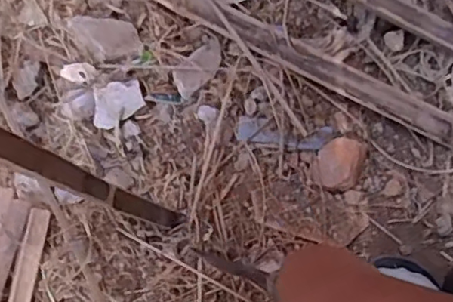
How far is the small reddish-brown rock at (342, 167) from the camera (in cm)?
80.1
